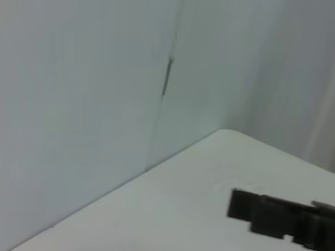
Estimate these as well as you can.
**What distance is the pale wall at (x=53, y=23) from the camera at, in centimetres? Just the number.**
46.4

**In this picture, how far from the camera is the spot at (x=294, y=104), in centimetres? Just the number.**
113.2

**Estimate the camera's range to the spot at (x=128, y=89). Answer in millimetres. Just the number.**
602

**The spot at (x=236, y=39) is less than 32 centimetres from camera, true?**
no

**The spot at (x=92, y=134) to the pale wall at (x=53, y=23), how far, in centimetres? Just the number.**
14.8

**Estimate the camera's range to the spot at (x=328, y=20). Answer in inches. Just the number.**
42.8

